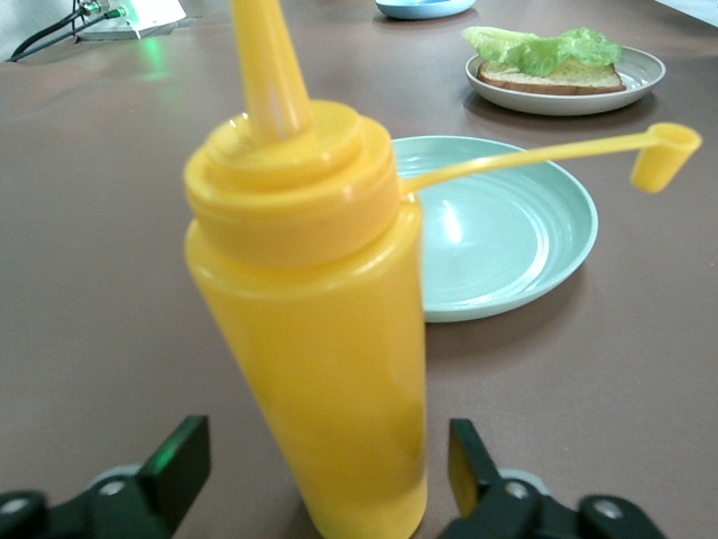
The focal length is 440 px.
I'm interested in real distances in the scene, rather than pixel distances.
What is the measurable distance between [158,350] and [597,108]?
16.47 inches

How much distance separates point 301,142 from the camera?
72mm

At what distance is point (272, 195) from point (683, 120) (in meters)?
0.47

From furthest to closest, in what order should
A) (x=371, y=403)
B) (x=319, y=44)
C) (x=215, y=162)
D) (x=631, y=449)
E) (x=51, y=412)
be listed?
(x=319, y=44) → (x=51, y=412) → (x=631, y=449) → (x=371, y=403) → (x=215, y=162)

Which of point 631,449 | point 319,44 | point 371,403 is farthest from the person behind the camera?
point 319,44

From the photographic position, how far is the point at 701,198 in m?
0.30

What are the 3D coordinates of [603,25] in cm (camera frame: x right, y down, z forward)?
(37.6, -38.3, 67.0)

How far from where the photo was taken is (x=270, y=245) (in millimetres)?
73

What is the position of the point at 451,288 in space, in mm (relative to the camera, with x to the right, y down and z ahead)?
(51, 9, 246)

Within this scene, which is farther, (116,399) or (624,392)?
(116,399)

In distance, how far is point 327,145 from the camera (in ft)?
0.23

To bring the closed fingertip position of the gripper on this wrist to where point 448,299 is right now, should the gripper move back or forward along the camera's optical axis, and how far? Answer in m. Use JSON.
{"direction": "forward", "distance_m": 0.074}

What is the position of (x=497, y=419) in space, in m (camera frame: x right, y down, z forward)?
(0.060, 0.066, 0.192)

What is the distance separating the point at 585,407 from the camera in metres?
0.19

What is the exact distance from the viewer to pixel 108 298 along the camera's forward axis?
279 millimetres

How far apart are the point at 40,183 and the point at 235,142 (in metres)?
0.45

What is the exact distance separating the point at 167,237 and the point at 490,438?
26.5 cm

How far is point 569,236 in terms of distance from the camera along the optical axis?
25.8cm

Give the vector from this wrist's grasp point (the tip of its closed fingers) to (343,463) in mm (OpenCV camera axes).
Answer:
(6, -9, -49)

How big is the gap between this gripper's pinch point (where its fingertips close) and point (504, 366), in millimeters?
95

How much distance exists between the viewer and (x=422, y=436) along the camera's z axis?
0.13m

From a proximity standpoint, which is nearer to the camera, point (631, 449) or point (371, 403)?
point (371, 403)

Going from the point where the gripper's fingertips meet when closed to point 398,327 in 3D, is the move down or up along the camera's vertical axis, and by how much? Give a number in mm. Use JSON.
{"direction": "up", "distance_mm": 48}

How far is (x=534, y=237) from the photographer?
10.77 inches

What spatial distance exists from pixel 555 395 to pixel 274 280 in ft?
0.56

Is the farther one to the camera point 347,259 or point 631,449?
point 631,449

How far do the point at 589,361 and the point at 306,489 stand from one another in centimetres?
15.2
